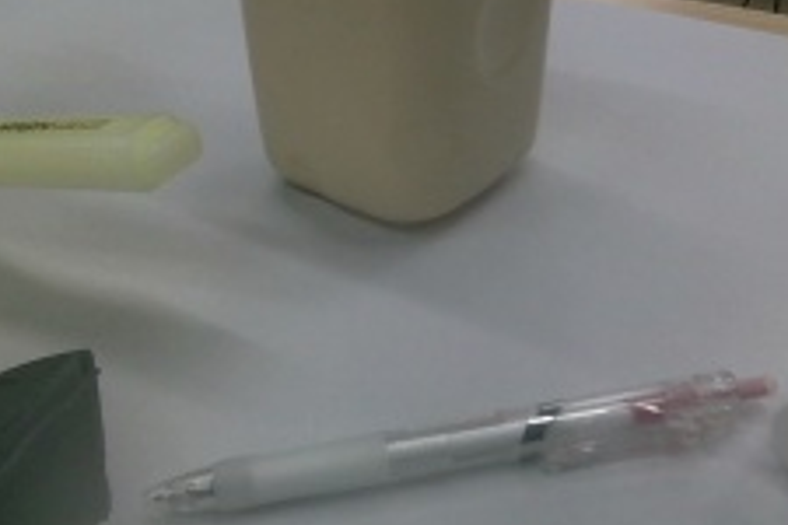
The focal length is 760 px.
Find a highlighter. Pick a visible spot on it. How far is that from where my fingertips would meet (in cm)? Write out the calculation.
Where the fingertips would meet: pixel (443, 386), depth ~ 11.2 cm
Highlighter: pixel (71, 152), depth ~ 18.8 cm
Ahead = object depth - fingertip depth = 18.8 - 11.2 = 7.6 cm
Right of the fingertips ~ -8.6 cm
Down from the fingertips ~ -5.2 cm
Distance = sqrt(ahead**2 + right**2 + down**2) = sqrt(7.6**2 + (-8.6)**2 + (-5.2)**2) = 12.6 cm
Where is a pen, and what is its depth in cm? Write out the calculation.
Location: (558, 435)
Edges: (157, 506), (750, 400)
Span in the image = sqrt((750 - 157)**2 + (506 - 400)**2) = 602 px
Physical span ~ 14.3 cm
Distance = focal length * physical span / span in the image = 760 * 14.3 / 602 = 18.1 cm
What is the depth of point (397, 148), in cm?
22.7
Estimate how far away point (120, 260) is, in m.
0.248
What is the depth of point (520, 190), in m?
0.272
